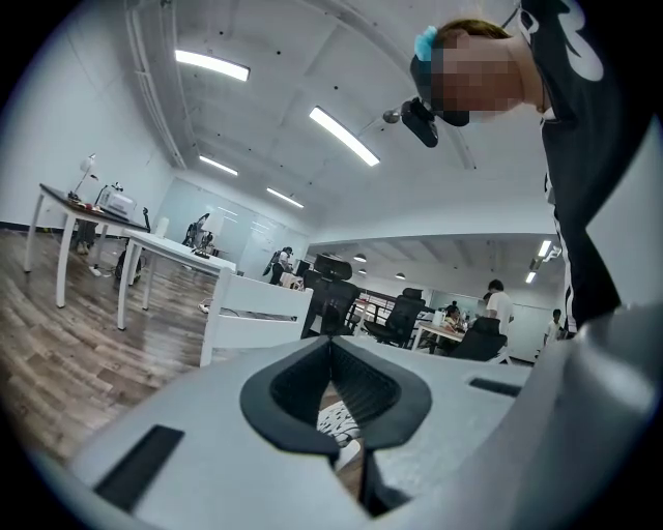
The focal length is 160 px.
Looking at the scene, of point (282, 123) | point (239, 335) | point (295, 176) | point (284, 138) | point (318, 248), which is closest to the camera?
point (239, 335)

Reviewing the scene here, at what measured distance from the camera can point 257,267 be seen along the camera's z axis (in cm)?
519.9

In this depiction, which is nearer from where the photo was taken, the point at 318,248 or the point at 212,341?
the point at 212,341

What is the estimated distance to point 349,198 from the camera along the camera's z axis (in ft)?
15.822

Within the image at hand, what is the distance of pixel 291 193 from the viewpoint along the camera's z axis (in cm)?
531.1

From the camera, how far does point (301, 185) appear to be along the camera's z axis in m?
4.909

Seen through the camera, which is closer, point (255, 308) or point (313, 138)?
point (255, 308)

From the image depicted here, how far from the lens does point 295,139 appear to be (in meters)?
2.976

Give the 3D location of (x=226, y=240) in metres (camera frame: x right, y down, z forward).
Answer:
(-3.338, -0.724, 4.486)

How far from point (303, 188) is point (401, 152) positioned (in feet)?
11.366

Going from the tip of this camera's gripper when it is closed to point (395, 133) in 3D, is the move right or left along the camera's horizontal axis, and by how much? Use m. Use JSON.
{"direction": "right", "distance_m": 1.126}

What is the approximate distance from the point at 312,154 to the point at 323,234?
9.058ft

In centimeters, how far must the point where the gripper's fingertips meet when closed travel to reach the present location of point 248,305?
43.6

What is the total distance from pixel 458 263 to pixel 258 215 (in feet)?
25.043

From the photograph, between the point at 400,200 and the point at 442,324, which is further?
the point at 400,200

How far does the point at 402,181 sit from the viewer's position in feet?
10.469

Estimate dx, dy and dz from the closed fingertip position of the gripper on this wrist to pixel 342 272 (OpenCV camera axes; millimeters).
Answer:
(88, 22, 1083)

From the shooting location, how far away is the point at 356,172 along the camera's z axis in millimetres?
3548

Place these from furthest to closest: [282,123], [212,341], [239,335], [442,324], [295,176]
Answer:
[295,176] → [282,123] → [442,324] → [239,335] → [212,341]

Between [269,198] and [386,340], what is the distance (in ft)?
17.925

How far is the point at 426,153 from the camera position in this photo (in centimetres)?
224.8

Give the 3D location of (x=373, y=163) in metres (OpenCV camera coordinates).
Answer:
(0.660, -1.518, 2.084)

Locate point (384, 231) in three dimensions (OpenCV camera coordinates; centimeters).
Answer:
(122.1, -70.7, 332.4)

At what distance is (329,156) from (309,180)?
4.497ft

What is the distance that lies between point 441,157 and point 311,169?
3.192 m

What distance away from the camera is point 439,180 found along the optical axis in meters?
2.406

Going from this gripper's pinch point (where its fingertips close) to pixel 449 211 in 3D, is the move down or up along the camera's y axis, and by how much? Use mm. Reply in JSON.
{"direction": "up", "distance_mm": 924}
